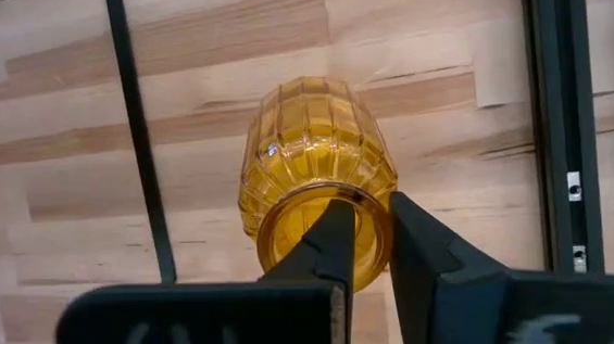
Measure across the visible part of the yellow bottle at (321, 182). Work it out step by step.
Physical size: about 4.7 cm
Edge pixels: (241, 174), (394, 190)
Apparent size = sqrt((394 - 241)^2 + (190 - 174)^2) = 154 px
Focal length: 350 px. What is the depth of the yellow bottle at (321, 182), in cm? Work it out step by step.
Depth = focal length * physical size / apparent size = 350 * 4.7 / 154 = 10.7 cm
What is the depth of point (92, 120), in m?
0.232
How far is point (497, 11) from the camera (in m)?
0.180
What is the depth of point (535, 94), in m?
0.180
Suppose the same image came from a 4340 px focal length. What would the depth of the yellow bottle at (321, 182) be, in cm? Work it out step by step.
Depth = focal length * physical size / apparent size = 4340 * 4.7 / 154 = 132.5 cm
